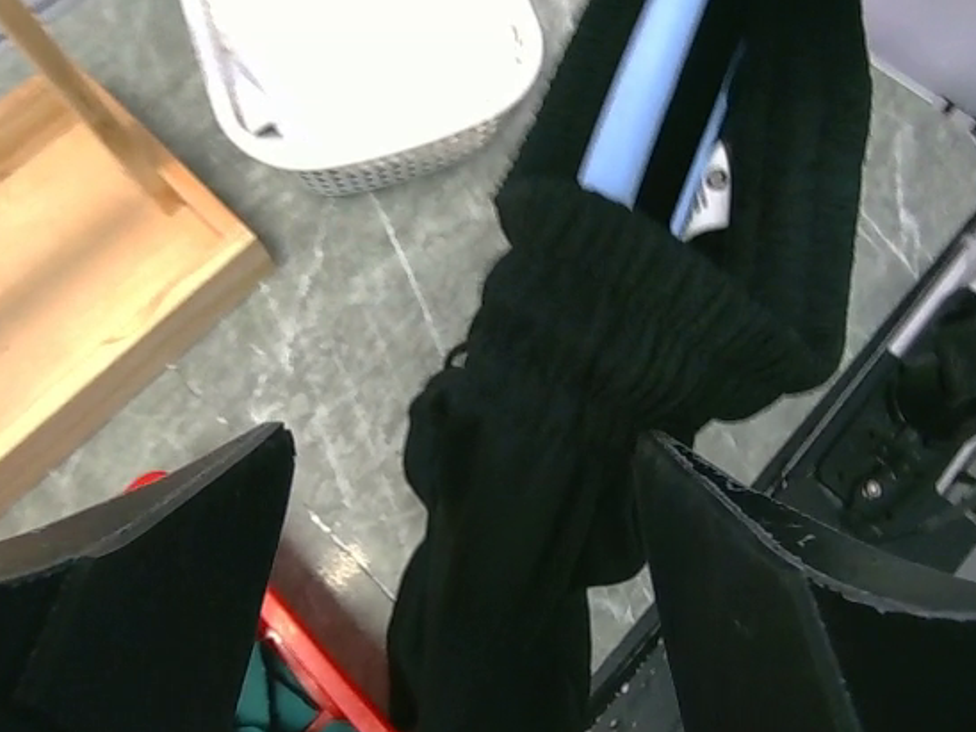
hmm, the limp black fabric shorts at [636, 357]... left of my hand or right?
right
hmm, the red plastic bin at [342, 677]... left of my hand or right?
left
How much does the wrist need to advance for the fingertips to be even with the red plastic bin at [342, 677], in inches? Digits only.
1.1
